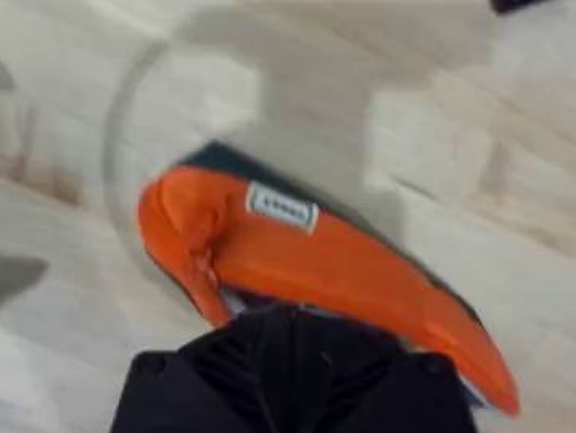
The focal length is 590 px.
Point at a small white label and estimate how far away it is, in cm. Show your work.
Pixel: (274, 205)
Edge pixels: (249, 195), (316, 220)
Size in pixels = √((316 - 249)² + (220 - 195)²) = 72 px
Real size ≈ 3.7 cm
Depth = focal length · real size / size in pixels = 590 · 3.7 / 72 = 30.3 cm
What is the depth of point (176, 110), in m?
0.325
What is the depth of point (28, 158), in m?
0.328
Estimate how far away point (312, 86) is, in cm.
32.6
